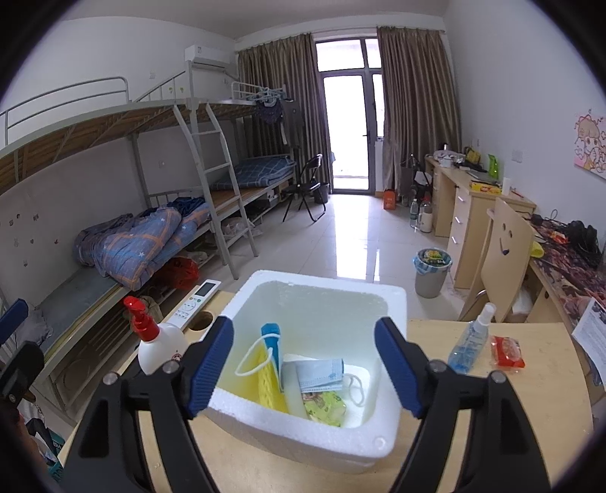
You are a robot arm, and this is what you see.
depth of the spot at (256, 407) 0.14 metres
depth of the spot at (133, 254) 1.05 metres
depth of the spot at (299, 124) 3.04 metres
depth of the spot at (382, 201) 3.20 metres
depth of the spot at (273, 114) 2.33 metres
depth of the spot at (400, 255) 1.95 metres
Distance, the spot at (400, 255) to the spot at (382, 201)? 1.51 metres
